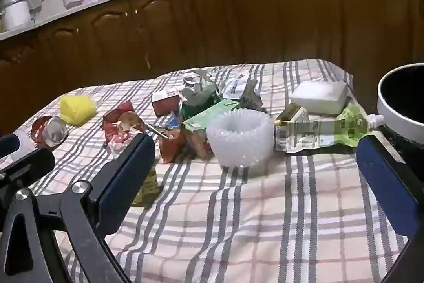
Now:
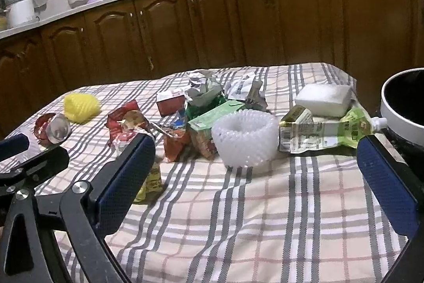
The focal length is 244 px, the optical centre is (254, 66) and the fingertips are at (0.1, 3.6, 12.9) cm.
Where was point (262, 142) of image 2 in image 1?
[257, 142]
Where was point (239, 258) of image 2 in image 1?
[236, 260]
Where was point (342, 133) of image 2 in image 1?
[338, 131]
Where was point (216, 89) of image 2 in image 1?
[211, 88]
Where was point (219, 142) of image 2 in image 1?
[214, 142]
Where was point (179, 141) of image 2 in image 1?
[174, 142]
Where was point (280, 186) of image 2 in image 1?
[276, 186]
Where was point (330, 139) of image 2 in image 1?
[326, 137]
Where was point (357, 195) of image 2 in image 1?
[354, 195]
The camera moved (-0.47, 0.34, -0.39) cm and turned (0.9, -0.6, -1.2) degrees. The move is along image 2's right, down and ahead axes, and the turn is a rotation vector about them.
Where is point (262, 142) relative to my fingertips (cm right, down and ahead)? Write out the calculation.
Match in image 1: (257, 142)
Lens distortion: small
Without the rotation = (257, 142) rotated by (-0.9, 0.6, 1.2) degrees = (258, 146)
Parallax in x = 258 - 262 = -4 px, too small to triangulate
Depth ≈ 26.1 cm
Right of the camera ≈ 0.9 cm
Down from the camera ≈ 8.4 cm
Offset = (right, down, depth) - fingertips = (0.9, 8.4, 26.1) - (0.1, 3.6, 12.9) = (0.8, 4.8, 13.2) cm
Between the fingers? no
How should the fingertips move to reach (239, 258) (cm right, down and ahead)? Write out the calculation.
Match in image 1: (236, 260)
Lens distortion: too large to triangulate
Depth ≈ 15.9 cm
Right of the camera ≈ -1.3 cm
Down from the camera ≈ 16.3 cm
Offset = (right, down, depth) - fingertips = (-1.3, 16.3, 15.9) - (0.1, 3.6, 12.9) = (-1.4, 12.7, 3.0) cm
Between the fingers? no
